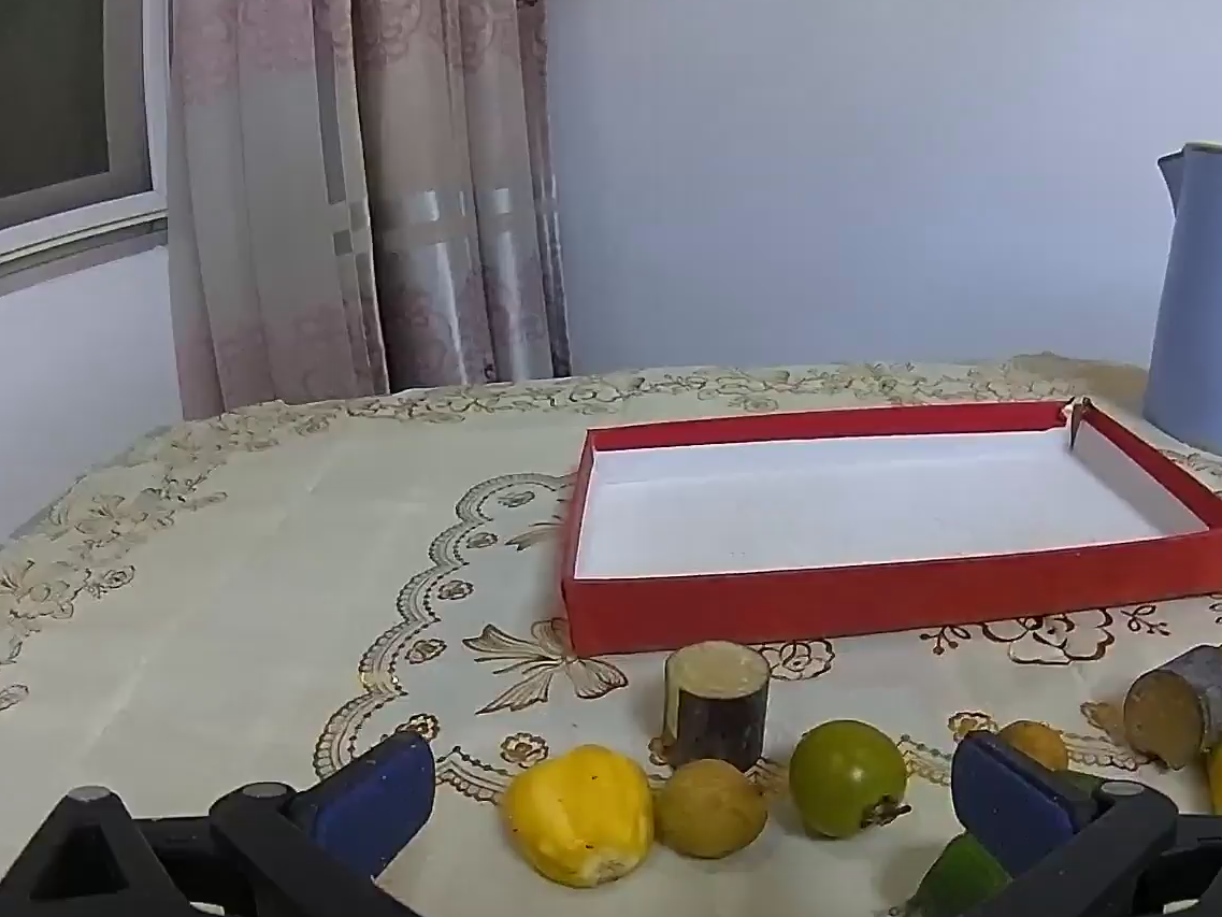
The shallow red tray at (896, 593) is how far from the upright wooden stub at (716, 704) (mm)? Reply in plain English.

Straight-line distance, the upright wooden stub at (716, 704) to the shallow red tray at (896, 593): 104 millimetres.

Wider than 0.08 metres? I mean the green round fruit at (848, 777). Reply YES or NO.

NO

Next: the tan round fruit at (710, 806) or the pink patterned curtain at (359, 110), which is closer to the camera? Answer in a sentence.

Between the tan round fruit at (710, 806) and the pink patterned curtain at (359, 110), the one closer to the camera is the tan round fruit.

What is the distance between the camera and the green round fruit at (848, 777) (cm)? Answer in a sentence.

The distance from the camera to the green round fruit at (848, 777) is 22.1 centimetres.

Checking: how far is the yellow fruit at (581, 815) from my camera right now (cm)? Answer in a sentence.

The range from the camera to the yellow fruit at (581, 815) is 21.8 centimetres.

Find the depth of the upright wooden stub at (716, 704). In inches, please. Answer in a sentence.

In camera coordinates, the upright wooden stub at (716, 704) has a depth of 9.7 inches.

